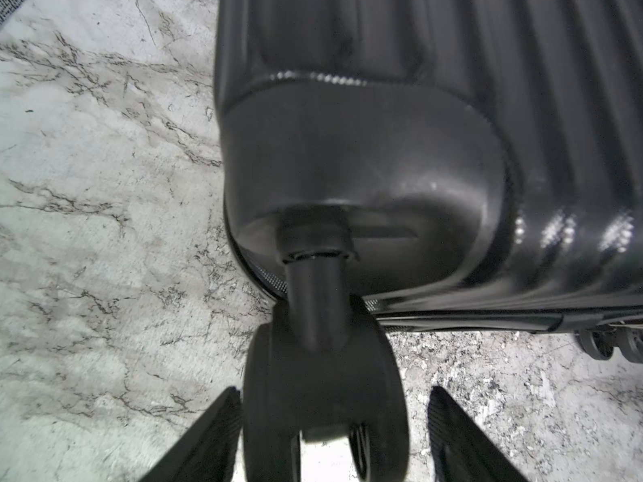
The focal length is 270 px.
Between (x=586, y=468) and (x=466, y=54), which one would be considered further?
(x=586, y=468)

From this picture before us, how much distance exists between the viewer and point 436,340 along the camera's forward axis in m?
0.277

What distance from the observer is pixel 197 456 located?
0.218 feet

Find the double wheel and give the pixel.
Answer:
(310, 368)

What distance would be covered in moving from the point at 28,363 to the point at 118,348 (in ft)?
0.194

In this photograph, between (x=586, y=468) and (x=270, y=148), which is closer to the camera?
(x=270, y=148)

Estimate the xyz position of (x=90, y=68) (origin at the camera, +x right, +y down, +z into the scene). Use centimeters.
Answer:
(-23.5, -16.4, 28.4)

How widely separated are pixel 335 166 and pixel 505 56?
0.059 meters

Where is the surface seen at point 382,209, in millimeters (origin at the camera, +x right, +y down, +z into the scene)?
(15, -7, 66)

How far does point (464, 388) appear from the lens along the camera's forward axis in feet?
0.886

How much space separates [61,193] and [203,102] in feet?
0.501

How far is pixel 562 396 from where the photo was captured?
0.289 m

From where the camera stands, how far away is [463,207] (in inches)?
2.69

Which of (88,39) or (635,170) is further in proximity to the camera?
(88,39)

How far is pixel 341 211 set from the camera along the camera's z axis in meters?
0.064

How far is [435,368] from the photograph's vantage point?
270mm

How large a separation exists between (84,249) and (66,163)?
81 mm

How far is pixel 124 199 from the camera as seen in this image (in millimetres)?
257
